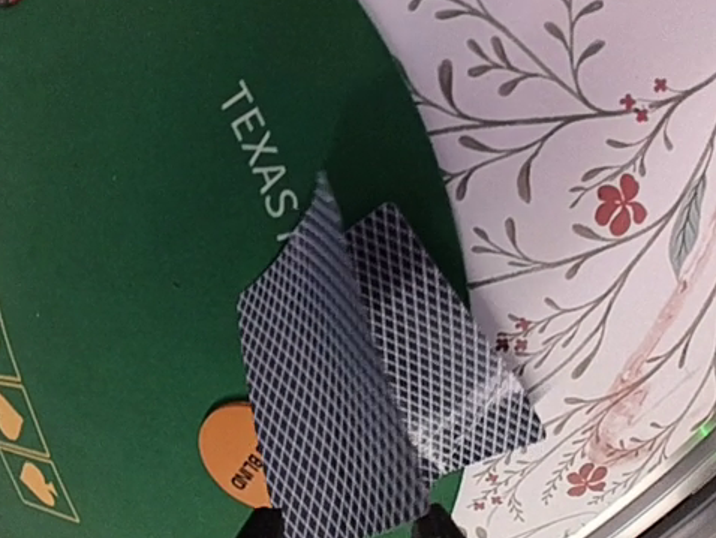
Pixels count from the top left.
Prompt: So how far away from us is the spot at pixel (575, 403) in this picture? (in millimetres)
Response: 146 millimeters

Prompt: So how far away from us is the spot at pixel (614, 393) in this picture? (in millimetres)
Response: 142 millimeters

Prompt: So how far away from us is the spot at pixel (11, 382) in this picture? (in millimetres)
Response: 216 millimeters

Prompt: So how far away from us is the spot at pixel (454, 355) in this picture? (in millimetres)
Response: 145 millimeters

